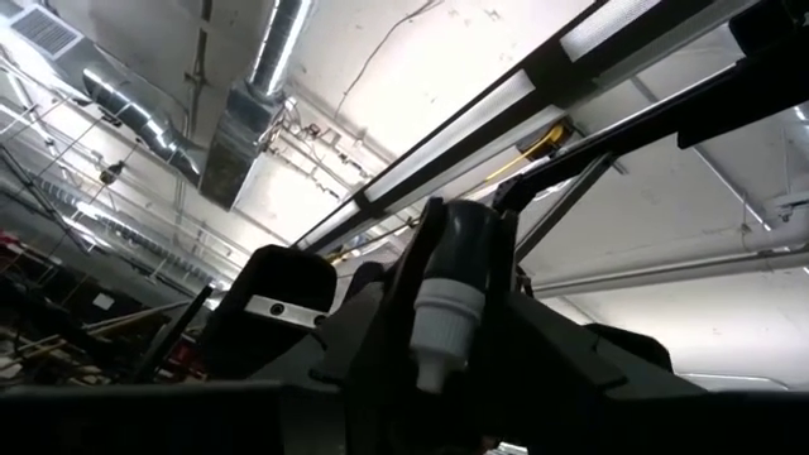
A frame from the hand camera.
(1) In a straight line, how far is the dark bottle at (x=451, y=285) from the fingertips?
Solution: around 16mm
